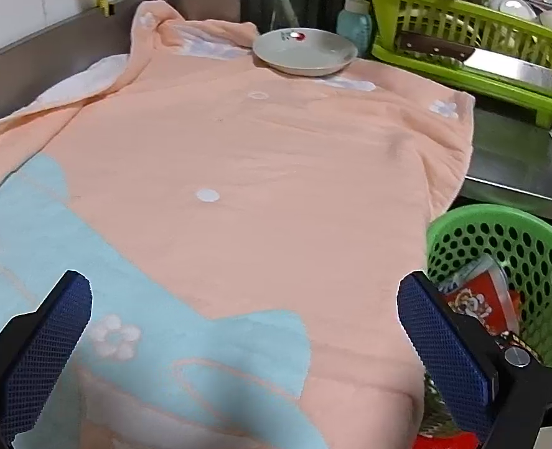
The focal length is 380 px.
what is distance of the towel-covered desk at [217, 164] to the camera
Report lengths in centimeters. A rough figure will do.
Looks like 41 centimeters.
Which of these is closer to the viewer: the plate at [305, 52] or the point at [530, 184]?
That would be the point at [530, 184].
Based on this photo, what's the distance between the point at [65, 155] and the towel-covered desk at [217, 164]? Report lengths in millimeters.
Best guess: 185 millimeters.
